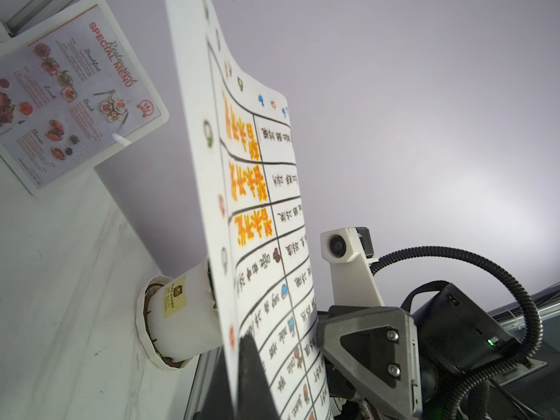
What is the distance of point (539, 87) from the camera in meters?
0.56

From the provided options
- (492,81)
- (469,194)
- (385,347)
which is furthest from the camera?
(469,194)

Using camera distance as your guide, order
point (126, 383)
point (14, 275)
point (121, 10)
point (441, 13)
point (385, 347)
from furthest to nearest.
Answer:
point (441, 13) > point (121, 10) > point (126, 383) > point (14, 275) > point (385, 347)

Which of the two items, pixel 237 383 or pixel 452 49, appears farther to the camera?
pixel 452 49

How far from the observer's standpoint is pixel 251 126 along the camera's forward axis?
0.404 ft

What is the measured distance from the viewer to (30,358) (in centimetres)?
23.7

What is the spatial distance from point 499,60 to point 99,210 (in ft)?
2.60

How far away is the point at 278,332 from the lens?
0.13 meters

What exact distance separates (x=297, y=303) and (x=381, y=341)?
0.08 meters

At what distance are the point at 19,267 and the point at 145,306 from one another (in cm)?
20.4

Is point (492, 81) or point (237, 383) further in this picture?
point (492, 81)

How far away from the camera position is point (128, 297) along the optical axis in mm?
406

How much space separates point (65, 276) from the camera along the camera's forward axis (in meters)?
0.31

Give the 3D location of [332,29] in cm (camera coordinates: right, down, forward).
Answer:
(9.6, -32.1, 49.6)

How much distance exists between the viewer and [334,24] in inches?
19.43

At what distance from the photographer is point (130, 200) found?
524mm

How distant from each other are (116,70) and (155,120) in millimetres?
78

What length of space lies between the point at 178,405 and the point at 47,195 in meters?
0.39

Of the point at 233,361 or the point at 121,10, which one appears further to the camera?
the point at 121,10

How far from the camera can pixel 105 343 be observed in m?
0.33

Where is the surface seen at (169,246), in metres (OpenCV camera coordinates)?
(-0.264, 0.080, 0.566)

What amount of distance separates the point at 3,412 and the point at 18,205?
0.22 meters

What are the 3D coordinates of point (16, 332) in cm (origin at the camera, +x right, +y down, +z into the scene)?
(-28.3, 12.4, 23.3)
